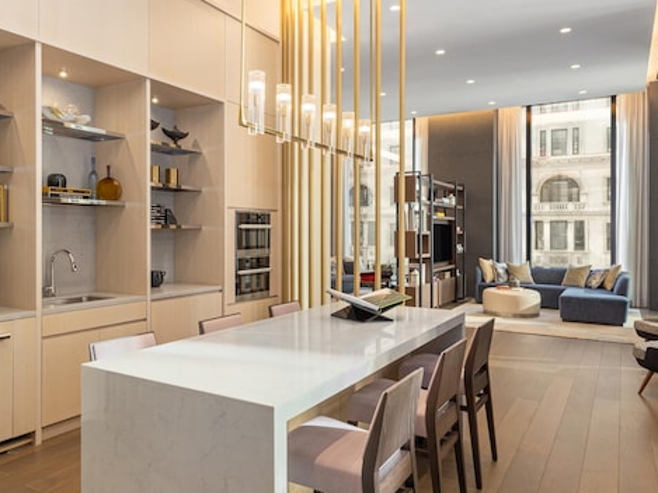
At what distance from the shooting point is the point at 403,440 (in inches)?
75.5

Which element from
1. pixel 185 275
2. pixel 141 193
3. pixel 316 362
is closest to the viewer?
pixel 316 362

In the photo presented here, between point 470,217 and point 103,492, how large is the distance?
9849mm

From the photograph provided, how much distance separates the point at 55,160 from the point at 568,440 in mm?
4057

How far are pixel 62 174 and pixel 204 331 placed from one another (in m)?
1.99

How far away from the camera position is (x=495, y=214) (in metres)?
10.8

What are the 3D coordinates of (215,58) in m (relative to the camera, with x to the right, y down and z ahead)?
(-1.01, -1.67, 4.69)

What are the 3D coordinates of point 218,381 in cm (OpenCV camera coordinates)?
(-37, 46, 181)

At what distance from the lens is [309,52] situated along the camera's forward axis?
552 cm

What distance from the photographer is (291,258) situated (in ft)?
18.2

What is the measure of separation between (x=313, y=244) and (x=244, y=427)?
163 inches

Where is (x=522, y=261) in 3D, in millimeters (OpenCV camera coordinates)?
(3671, 277, 10663)

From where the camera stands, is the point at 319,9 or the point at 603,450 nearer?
the point at 603,450

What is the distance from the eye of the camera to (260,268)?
17.3ft

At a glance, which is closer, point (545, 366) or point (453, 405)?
point (453, 405)

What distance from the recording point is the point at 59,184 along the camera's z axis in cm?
381

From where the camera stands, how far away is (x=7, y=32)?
3029 millimetres

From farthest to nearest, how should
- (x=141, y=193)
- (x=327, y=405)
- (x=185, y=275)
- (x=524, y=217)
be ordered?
(x=524, y=217), (x=185, y=275), (x=141, y=193), (x=327, y=405)

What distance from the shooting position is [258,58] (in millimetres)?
5224

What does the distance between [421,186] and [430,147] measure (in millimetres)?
3004

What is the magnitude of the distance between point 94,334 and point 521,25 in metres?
5.38

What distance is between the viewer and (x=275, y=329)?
287cm

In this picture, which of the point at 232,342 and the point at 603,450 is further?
the point at 603,450
